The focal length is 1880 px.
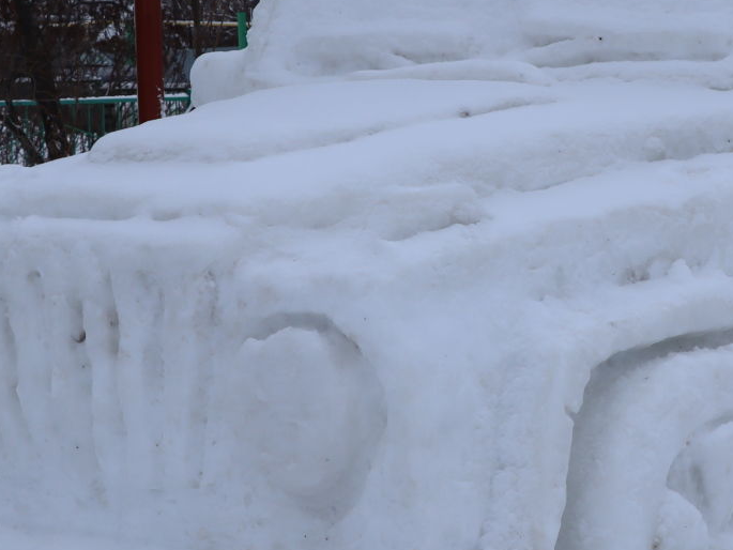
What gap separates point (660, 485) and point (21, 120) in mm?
10686

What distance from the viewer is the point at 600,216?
3.34 meters

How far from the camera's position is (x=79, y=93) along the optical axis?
1559cm

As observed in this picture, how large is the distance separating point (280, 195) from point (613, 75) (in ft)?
3.81

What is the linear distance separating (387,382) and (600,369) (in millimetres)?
514

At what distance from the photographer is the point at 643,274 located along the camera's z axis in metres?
3.44

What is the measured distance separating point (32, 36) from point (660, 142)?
43.6 ft

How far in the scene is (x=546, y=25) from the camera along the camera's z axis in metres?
4.27

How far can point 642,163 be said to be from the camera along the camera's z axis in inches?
144

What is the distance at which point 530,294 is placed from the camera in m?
3.22

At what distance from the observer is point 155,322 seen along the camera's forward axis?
130 inches

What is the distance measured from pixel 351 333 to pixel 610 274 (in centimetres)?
58

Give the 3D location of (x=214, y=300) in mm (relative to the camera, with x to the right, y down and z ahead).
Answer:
(-252, 43, 3202)

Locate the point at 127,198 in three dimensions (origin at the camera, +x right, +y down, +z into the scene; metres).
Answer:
(-0.42, -0.14, 3.45)

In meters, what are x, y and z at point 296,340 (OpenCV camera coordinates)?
(-0.11, 0.11, 3.04)

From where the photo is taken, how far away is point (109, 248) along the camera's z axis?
335 centimetres

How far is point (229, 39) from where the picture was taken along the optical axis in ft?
65.5
